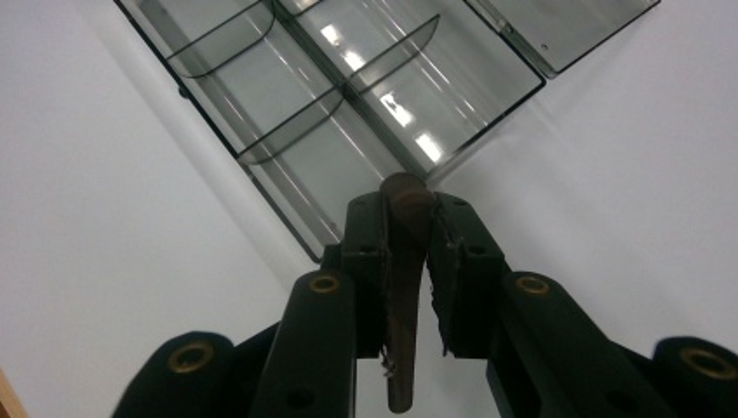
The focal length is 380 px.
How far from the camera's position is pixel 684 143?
0.679 feet

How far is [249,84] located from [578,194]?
0.18 metres

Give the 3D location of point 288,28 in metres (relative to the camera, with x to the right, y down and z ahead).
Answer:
(-0.043, -0.096, 0.202)

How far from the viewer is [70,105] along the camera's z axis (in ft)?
0.64

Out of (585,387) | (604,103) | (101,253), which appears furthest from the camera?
(604,103)

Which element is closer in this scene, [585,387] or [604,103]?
[585,387]

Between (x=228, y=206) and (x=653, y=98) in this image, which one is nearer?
(x=228, y=206)

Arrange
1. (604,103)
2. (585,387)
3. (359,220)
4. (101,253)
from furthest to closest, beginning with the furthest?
(604,103)
(101,253)
(359,220)
(585,387)

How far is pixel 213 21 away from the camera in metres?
0.21

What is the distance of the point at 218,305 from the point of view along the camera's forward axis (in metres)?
0.18

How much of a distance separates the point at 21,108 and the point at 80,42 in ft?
0.15

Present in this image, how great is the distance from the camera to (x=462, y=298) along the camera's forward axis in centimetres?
7.6

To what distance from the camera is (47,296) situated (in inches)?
6.98

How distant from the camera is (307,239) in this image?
18.7 centimetres

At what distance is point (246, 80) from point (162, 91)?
0.04 m

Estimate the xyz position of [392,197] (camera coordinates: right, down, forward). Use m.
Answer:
(0.006, -0.003, 0.098)

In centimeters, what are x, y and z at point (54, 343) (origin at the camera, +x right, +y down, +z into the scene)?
(-14.5, 6.3, 17.4)

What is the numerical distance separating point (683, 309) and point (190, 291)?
244 mm

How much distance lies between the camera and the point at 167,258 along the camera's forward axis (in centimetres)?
18.3

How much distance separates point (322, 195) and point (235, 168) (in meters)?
0.05

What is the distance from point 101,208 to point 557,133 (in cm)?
23.9

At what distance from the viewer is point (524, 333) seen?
0.199 ft

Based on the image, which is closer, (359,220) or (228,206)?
(359,220)
